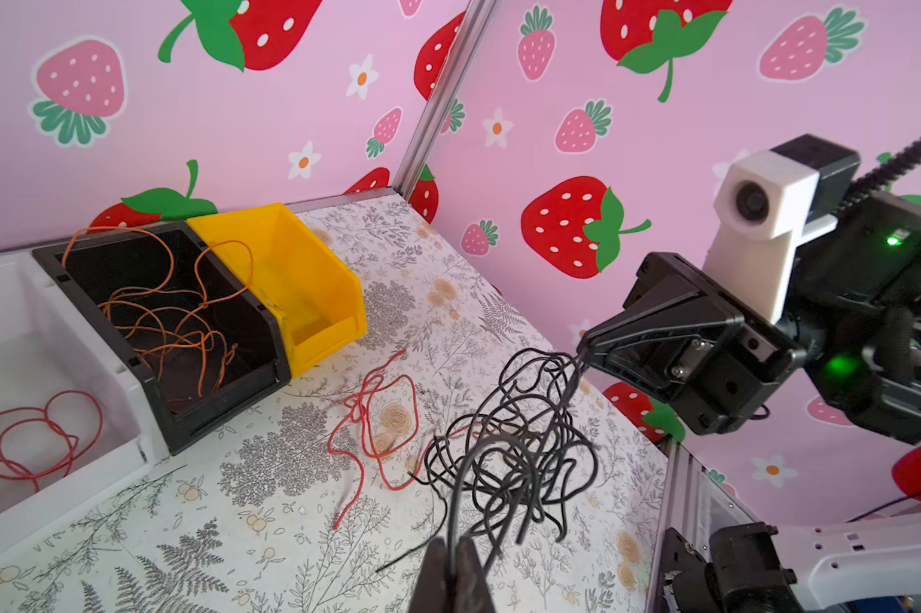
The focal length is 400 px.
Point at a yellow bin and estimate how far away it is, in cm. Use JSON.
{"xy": [307, 287], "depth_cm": 52.4}
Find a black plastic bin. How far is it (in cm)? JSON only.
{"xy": [116, 259], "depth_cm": 36.4}
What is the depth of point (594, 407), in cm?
70.7
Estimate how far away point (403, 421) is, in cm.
48.9
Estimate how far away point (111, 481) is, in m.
0.289
